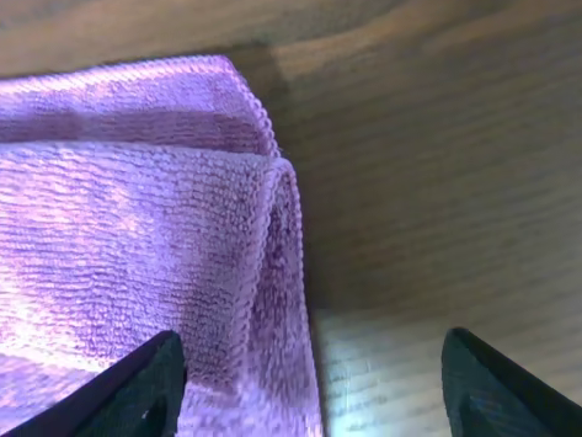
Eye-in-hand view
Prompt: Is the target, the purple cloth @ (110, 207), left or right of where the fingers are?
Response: Left.

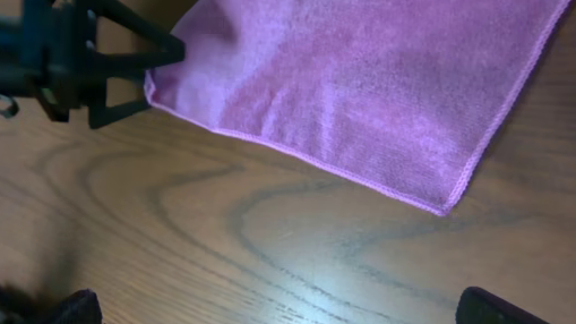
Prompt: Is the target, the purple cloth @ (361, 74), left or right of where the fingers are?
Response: Right.

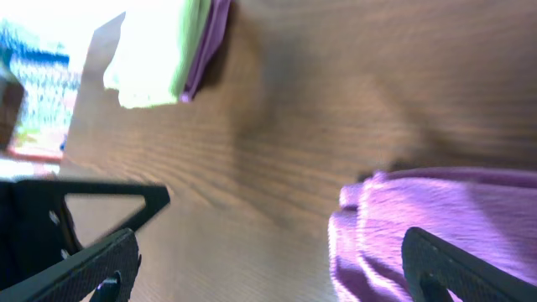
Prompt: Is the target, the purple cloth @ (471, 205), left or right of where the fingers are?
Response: Right.

